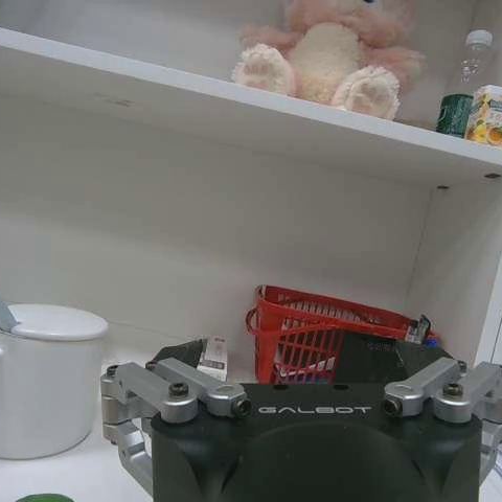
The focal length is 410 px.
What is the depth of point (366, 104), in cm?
45.3
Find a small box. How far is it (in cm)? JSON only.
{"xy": [496, 105], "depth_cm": 47.5}
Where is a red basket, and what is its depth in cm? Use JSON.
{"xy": [298, 326], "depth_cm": 50.1}
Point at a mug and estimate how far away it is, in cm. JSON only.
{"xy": [32, 397], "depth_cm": 29.3}
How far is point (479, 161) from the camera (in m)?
0.451
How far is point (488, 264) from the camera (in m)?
0.474
